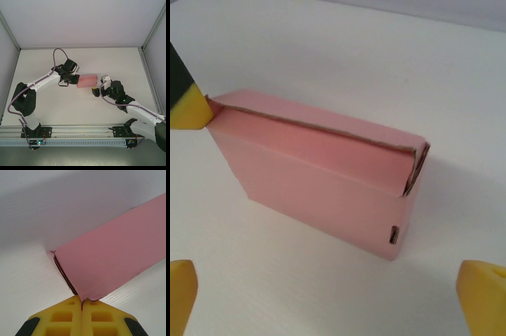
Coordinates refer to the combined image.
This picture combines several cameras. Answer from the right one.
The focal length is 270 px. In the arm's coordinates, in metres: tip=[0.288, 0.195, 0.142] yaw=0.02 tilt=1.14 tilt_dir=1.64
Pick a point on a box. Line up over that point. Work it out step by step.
Box: pixel (318, 178)
Spot straight below the gripper: (353, 330)
Gap right in the image ≈ -0.012 m
Gap up in the image ≈ 0.071 m
Image right, in the arm's axes = (cos(yaw), sin(yaw)) = (cos(0.02), sin(0.02)) = (1.000, 0.020)
Image up, in the arm's axes = (-sin(yaw), cos(yaw)) = (-0.020, 1.000)
Move = gap right · image right + gap up · image up = -0.012 · (1.000, 0.020) + 0.071 · (-0.020, 1.000) = (-0.013, 0.071) m
Target = tip + move = (0.288, 0.195) + (-0.013, 0.071) = (0.275, 0.266) m
Length of the move = √((-0.013)² + 0.071²) = 0.072 m
Lined up before moving (within 0.02 m)? 0.072 ≥ 0.02, so no
